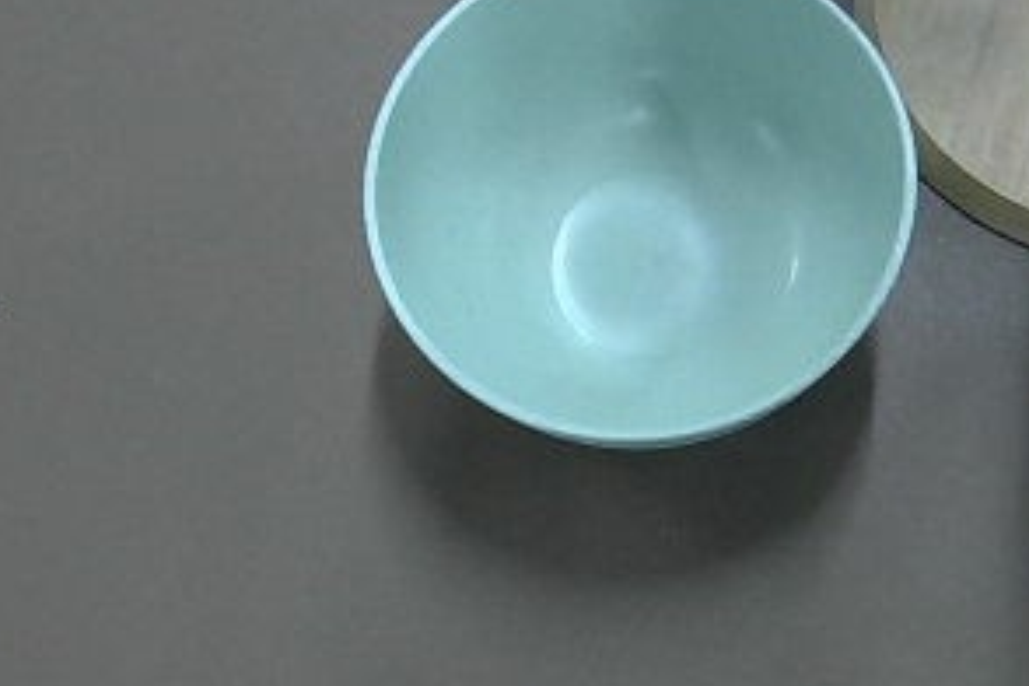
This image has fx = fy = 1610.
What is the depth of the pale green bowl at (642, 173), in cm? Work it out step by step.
Real size ≈ 13.1 cm
Edges: (451, 378), (827, 1)
Size in pixels = sqrt((827 - 451)^2 + (378 - 1)^2) = 532 px
Depth = focal length * real size / size in pixels = 1610 * 13.1 / 532 = 39.6 cm
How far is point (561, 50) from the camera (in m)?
0.422
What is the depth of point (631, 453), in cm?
43.0
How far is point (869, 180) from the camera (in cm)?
39.7
